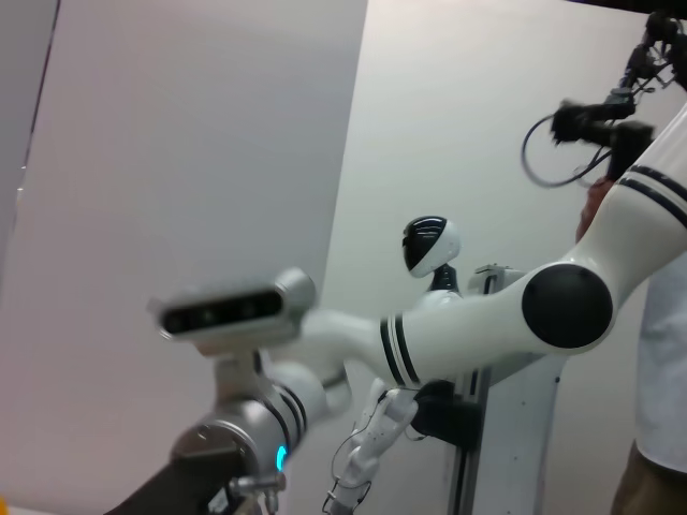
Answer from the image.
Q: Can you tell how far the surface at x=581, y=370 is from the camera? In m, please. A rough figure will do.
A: 2.7 m.
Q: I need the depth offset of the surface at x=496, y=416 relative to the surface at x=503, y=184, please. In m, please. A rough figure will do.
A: -0.7 m.
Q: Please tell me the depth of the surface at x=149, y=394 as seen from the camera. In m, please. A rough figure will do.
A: 0.8 m.
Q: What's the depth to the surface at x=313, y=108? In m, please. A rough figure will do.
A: 0.9 m.
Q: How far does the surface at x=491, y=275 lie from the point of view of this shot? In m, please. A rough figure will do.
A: 2.1 m.
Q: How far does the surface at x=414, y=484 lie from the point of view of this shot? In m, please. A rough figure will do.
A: 2.5 m.
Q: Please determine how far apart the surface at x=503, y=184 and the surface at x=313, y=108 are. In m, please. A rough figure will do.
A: 1.9 m.
